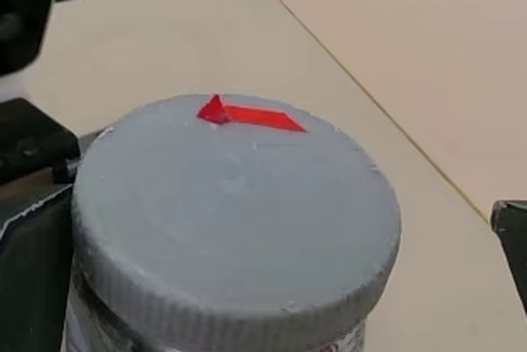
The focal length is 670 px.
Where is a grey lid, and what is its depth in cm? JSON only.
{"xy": [231, 238], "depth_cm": 8.7}
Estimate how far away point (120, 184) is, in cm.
9.3
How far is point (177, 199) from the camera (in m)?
0.091
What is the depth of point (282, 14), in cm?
59.2
